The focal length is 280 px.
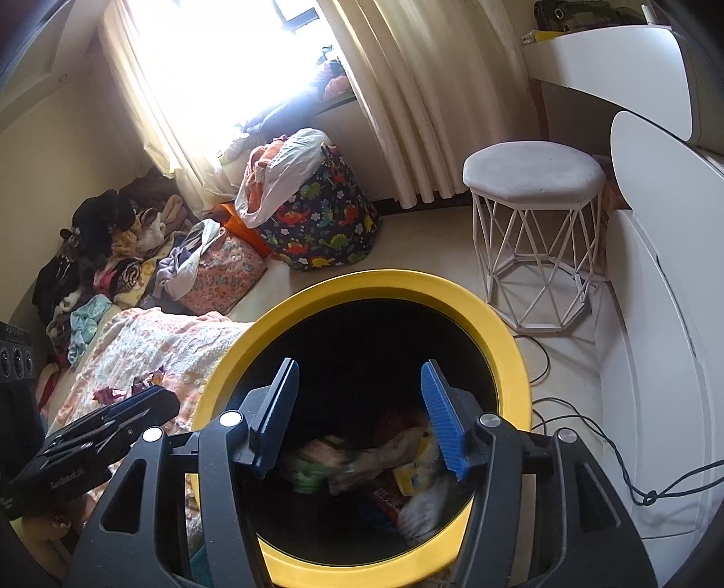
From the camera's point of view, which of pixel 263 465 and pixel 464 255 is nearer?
pixel 263 465

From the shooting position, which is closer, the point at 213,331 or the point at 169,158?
the point at 213,331

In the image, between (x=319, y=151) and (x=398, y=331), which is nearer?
(x=398, y=331)

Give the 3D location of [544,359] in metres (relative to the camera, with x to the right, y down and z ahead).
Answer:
(0.497, 0.169, 0.615)

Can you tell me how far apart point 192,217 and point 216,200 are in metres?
0.255

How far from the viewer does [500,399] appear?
0.143 metres

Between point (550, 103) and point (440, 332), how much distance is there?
1.107 m

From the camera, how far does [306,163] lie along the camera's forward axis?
95.1 cm

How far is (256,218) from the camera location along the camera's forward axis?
1.032m

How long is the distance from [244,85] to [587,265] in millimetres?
2096

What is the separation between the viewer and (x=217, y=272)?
1.309m

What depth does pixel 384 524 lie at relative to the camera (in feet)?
0.838

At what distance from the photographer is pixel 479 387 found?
190mm

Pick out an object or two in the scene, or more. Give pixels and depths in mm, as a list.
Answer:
- wrappers [398, 466]: 299 mm

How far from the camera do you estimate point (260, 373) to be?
0.265m

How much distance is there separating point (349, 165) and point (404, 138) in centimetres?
36.5

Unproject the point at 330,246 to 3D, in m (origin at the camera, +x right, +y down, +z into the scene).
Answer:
(-0.127, -0.217, 1.166)

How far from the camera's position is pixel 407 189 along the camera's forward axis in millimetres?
1116
